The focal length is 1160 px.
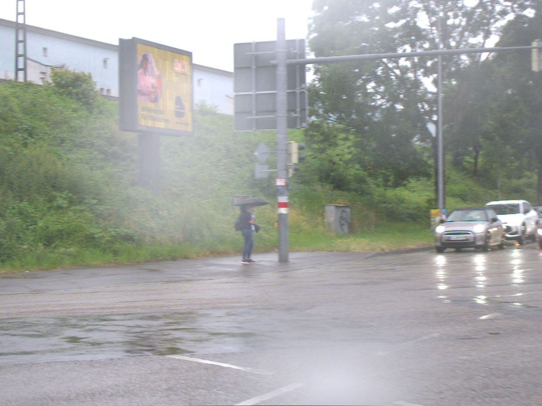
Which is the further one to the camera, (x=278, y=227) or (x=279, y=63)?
(x=278, y=227)

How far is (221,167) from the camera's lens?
148ft

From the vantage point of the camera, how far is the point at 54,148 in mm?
33710

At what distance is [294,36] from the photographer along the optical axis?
30447mm

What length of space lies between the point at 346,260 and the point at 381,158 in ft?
58.6

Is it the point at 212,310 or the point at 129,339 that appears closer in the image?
the point at 129,339

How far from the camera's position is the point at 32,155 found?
31840mm

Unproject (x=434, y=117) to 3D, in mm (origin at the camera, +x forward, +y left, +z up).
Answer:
(48822, -6861, 3581)

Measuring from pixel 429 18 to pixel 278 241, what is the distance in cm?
1686

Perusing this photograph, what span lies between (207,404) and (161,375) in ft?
4.47

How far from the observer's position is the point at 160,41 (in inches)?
1404

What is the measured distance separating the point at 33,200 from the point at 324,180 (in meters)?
24.9

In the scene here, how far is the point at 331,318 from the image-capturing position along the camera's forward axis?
13.2m

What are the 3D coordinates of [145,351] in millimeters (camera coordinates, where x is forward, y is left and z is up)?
(10445, 1125, -1329)

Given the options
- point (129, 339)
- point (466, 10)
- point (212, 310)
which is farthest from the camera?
point (466, 10)

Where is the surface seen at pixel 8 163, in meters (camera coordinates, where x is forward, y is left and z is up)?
(30.73, 6.95, 1.04)

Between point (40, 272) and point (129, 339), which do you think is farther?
point (40, 272)

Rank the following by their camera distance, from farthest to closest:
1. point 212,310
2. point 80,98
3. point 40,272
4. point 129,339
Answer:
point 80,98
point 40,272
point 212,310
point 129,339

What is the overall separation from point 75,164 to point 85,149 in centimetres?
180

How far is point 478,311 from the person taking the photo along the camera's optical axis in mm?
13731

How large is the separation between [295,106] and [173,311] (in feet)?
51.2

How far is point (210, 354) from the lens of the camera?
10.4m

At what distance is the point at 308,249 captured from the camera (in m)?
35.4
